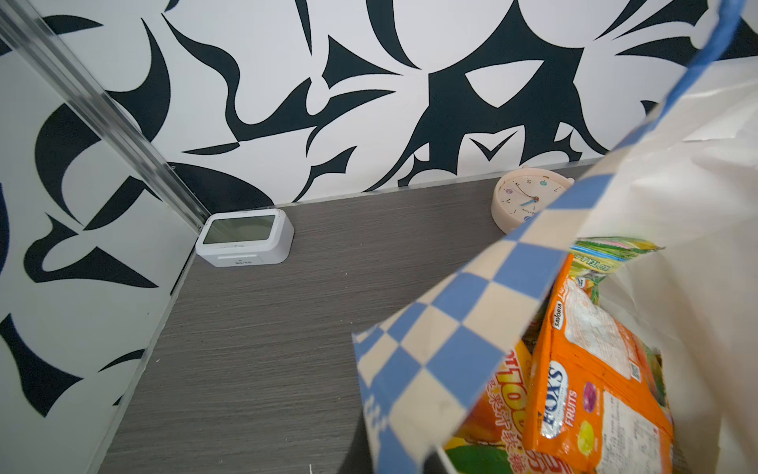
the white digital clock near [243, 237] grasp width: 0.085 meters
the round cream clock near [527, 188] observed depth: 0.428 meters
